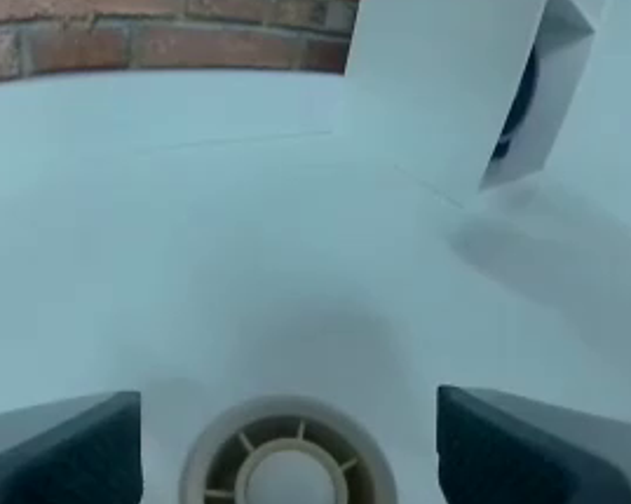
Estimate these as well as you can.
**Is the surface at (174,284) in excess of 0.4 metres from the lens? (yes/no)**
No

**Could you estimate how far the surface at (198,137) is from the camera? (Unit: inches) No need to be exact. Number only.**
15

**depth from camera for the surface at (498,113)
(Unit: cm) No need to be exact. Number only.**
33

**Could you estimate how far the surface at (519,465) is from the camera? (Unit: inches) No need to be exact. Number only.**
3

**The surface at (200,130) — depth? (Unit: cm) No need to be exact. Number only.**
39

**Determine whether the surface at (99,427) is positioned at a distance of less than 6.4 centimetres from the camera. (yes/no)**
No

